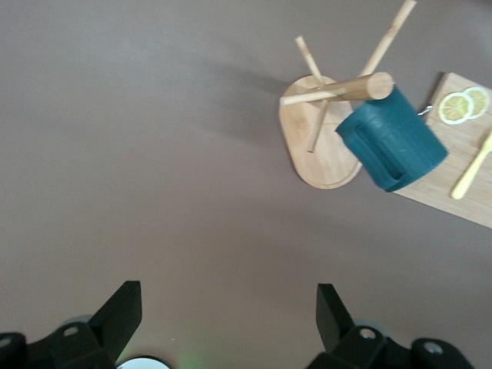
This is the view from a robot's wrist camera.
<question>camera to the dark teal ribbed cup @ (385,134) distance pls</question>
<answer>30.5 centimetres</answer>
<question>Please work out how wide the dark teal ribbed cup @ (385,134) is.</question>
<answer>7.5 centimetres</answer>
